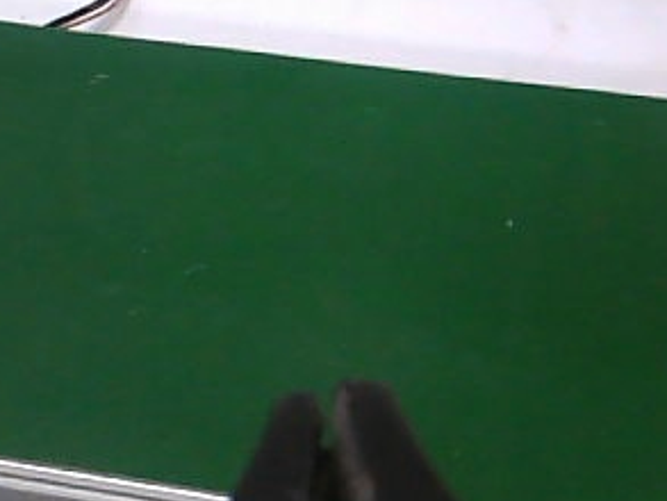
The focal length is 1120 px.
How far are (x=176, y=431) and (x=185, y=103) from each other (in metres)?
0.11

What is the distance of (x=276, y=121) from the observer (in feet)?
1.16

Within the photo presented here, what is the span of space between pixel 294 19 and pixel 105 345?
0.658 feet

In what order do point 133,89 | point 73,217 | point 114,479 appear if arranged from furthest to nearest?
1. point 133,89
2. point 73,217
3. point 114,479

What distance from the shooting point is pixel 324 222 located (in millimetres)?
335

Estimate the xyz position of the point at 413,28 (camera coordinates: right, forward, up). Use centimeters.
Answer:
(3.3, 46.3, 9.3)

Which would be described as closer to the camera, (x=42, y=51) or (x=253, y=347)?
(x=253, y=347)

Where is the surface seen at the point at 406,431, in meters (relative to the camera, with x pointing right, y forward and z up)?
(0.006, 0.101, -0.016)

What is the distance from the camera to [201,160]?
0.35m

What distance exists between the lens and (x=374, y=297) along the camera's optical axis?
321 millimetres

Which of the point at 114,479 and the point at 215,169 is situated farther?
the point at 215,169

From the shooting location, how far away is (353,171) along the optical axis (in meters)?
0.34

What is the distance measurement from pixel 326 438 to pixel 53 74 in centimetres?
29.0

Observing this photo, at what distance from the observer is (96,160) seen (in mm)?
349

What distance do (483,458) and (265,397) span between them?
0.197ft

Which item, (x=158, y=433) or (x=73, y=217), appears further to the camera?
(x=73, y=217)

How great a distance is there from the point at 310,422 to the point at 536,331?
0.716 ft

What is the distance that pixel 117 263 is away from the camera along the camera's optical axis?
0.33 metres

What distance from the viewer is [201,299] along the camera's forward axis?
0.32 metres

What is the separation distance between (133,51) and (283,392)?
0.13m

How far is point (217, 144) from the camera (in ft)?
1.15

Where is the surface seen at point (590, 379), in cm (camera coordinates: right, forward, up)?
(6.9, 30.7, -3.4)

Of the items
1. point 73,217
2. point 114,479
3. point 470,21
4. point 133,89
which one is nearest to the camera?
point 114,479
